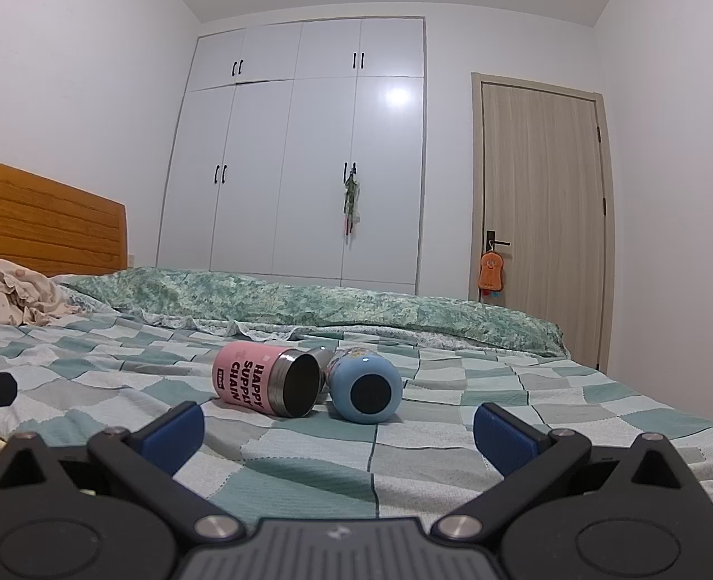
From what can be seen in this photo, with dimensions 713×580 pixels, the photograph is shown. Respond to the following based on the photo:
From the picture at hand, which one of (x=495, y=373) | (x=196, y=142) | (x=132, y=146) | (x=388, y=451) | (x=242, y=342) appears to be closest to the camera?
(x=388, y=451)

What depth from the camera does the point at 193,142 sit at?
2522 millimetres

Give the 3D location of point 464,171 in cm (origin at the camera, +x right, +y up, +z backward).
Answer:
(62.8, 68.6, -227.7)

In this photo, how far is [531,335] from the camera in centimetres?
111.8

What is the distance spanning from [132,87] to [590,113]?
9.329ft

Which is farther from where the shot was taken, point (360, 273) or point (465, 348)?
point (360, 273)

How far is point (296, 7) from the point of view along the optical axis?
2488 mm

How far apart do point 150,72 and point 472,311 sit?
7.865 feet

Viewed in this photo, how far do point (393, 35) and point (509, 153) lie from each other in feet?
3.615

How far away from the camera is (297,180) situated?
240.1 centimetres

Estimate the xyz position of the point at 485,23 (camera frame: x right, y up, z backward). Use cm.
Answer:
(89.2, 182.5, -230.0)

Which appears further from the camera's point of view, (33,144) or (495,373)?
(33,144)

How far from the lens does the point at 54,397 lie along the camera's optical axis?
341mm

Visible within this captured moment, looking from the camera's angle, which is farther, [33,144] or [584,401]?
[33,144]

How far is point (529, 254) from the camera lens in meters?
2.204

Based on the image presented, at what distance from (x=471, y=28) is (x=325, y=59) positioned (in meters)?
1.021

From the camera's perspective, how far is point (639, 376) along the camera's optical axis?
1.755 m

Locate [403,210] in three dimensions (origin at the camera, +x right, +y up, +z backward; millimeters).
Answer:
(267, 449, -2311)

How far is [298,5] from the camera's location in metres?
2.481

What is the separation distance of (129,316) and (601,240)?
240.5cm

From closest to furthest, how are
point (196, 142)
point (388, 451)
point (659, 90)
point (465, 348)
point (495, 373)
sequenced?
1. point (388, 451)
2. point (495, 373)
3. point (465, 348)
4. point (659, 90)
5. point (196, 142)

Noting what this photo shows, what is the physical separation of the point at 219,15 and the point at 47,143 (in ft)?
5.964

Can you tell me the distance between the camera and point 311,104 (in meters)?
2.416
